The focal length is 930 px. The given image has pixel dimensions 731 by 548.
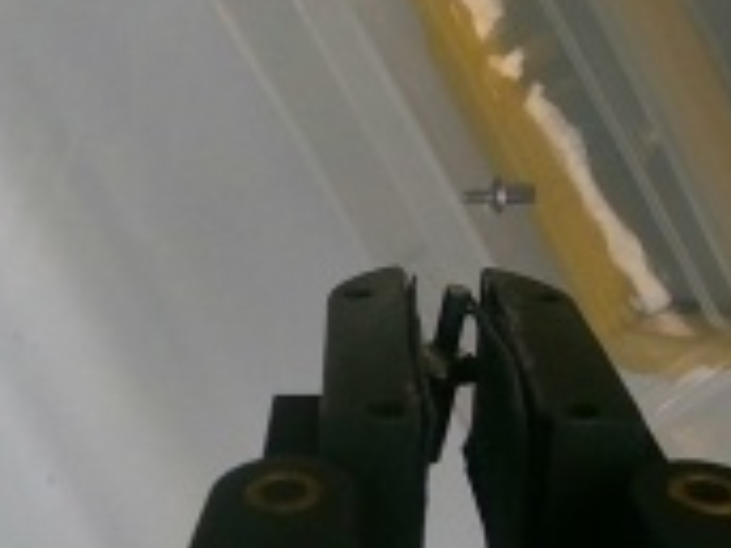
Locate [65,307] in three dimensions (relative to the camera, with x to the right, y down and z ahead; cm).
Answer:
(-9.7, 1.1, 29.9)

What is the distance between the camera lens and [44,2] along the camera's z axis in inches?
11.75

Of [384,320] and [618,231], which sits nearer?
[384,320]

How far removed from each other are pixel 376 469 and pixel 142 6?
0.26 meters

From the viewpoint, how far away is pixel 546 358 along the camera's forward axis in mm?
92

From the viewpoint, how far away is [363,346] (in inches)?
3.78

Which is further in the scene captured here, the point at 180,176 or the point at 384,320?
the point at 180,176

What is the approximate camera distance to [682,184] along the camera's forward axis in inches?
8.54

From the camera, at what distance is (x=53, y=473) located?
297 millimetres

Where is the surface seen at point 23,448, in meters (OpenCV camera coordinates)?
(-0.110, 0.056, 0.295)

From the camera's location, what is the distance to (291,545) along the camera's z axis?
6.7 centimetres

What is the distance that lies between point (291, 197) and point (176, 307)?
53mm

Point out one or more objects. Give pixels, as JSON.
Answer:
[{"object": "small screw", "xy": [499, 197]}]

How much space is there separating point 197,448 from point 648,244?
162mm

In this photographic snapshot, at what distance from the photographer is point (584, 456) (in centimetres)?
7.9

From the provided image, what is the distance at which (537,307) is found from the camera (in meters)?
0.11

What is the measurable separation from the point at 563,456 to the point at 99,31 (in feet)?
0.86
